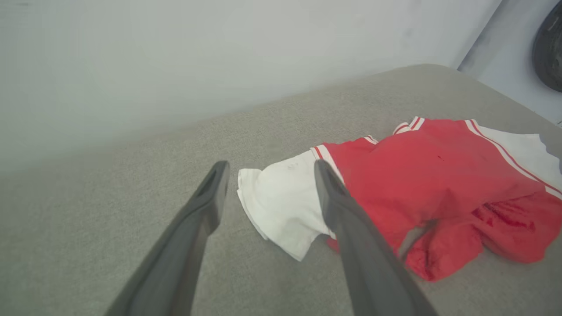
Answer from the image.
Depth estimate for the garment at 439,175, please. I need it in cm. About 19.3 cm
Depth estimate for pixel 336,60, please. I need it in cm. About 57.5 cm
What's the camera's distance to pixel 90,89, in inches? About 14.4 in
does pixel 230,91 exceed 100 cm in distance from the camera No
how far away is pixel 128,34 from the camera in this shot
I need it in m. About 0.342 m
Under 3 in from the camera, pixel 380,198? No
